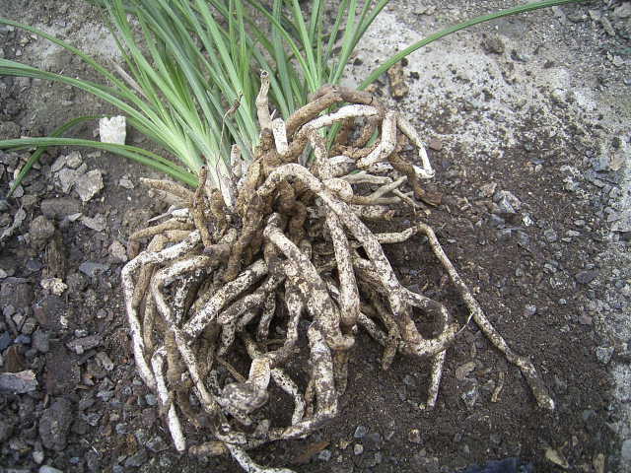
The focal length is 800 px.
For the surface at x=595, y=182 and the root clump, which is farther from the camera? The surface at x=595, y=182
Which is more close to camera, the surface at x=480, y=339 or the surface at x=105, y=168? The surface at x=480, y=339
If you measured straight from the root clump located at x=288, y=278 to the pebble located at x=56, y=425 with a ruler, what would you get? Approx. 0.188 metres
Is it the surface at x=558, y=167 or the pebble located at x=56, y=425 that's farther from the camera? The surface at x=558, y=167
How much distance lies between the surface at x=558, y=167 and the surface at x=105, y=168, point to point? Approx. 0.375 metres
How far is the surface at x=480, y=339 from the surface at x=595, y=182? Approx. 0.180 metres
